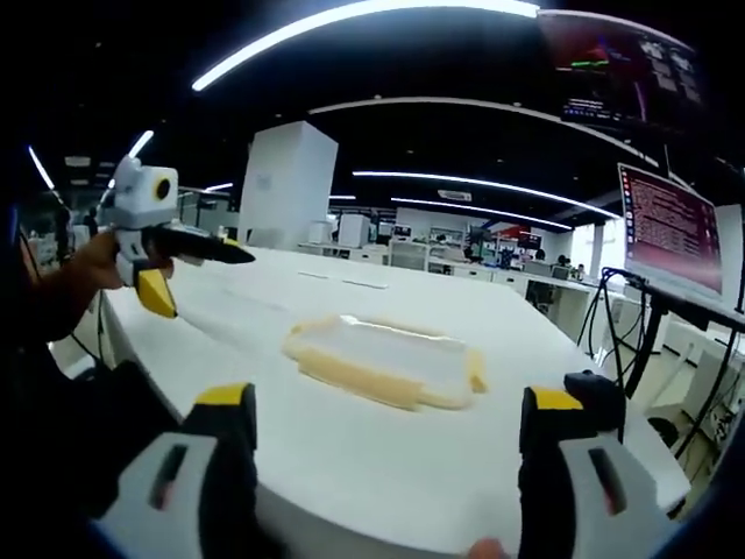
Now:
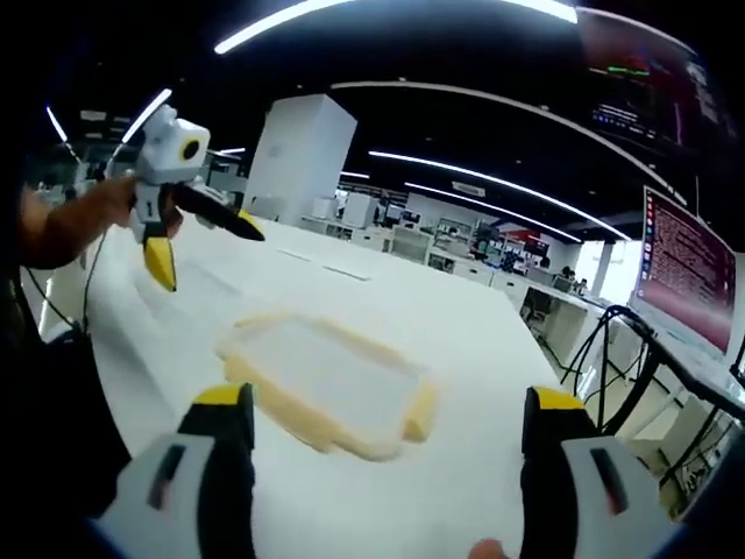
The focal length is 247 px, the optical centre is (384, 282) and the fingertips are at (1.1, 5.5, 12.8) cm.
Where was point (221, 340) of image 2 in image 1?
[287, 343]
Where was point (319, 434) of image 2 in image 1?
[405, 399]
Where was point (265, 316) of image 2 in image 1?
[320, 321]
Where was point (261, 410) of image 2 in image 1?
[345, 390]
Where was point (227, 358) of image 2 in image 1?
[299, 355]
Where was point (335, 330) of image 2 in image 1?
[385, 325]
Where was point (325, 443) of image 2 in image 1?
[411, 403]
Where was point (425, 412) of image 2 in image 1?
[481, 372]
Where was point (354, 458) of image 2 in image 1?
[436, 410]
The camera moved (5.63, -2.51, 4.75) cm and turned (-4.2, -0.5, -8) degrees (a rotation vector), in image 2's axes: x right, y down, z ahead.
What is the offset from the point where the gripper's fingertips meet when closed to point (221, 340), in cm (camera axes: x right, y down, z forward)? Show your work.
Same point in image 1: (287, 343)
Lens distortion: too large to triangulate
Estimated depth ≈ 21.7 cm
Right of the camera ≈ -17.4 cm
Down from the camera ≈ 6.2 cm
From the fingertips = (right, down, depth) - fingertips = (-17.4, 6.2, 21.7) - (1.1, 5.5, 12.8) = (-18.5, 0.7, 8.9) cm
Would closing now pinch that exact spot? no
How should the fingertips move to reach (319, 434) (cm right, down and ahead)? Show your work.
Same point in image 1: (405, 399)
Lens distortion: too large to triangulate
Estimated depth ≈ 14.5 cm
Right of the camera ≈ -4.6 cm
Down from the camera ≈ 10.7 cm
From the fingertips = (right, down, depth) - fingertips = (-4.6, 10.7, 14.5) - (1.1, 5.5, 12.8) = (-5.7, 5.2, 1.7) cm
Would closing now pinch that exact spot? no
